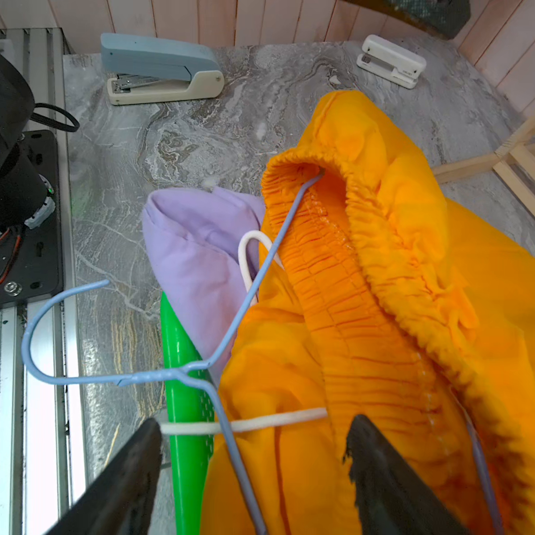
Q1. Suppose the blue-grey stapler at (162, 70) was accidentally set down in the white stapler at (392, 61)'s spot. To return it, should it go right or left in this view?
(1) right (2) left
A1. (2)

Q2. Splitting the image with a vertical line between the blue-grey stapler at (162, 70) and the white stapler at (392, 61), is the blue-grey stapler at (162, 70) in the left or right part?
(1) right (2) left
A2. (2)

